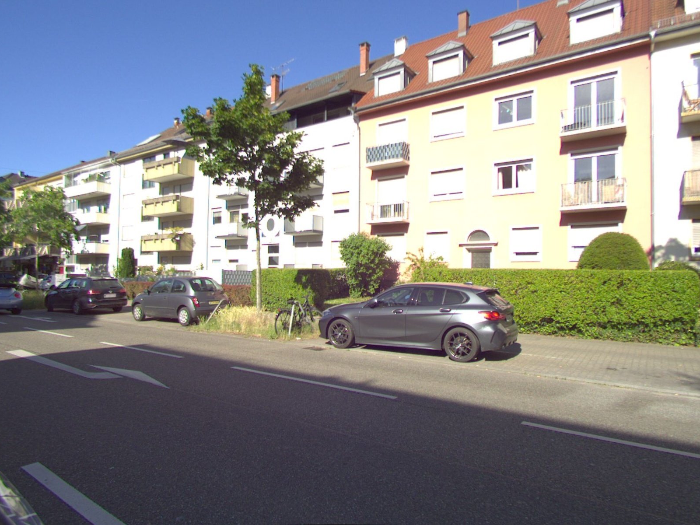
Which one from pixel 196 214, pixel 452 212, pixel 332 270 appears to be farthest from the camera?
pixel 196 214

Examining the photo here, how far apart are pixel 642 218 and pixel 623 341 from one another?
8.43 metres

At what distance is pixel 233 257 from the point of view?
30.4 metres

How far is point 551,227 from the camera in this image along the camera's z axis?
18759 mm

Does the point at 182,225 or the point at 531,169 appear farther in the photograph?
the point at 182,225

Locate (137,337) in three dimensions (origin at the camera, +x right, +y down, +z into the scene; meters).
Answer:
(-5.43, 1.87, 11.00)

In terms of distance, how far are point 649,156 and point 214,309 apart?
55.1 feet

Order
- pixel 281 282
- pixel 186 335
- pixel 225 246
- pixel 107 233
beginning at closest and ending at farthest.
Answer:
pixel 186 335 → pixel 281 282 → pixel 225 246 → pixel 107 233

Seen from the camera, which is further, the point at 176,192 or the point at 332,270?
the point at 176,192

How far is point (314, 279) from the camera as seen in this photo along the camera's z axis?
16093mm

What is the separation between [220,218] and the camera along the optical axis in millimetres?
31057

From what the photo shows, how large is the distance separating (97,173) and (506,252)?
37.5 meters

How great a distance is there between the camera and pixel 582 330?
11322mm

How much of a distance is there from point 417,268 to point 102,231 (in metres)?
32.7

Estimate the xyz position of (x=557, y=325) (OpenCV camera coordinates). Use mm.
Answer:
(5362, 1580, 11454)

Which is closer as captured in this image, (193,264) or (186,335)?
(186,335)

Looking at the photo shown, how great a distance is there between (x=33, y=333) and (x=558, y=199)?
1915 cm

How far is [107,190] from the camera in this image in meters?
39.6

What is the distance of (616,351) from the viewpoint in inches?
373

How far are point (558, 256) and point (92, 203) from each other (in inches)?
1623

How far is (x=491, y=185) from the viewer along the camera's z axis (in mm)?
20203

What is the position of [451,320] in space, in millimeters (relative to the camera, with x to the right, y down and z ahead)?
(1889, 1046, 8177)

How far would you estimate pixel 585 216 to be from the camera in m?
18.0
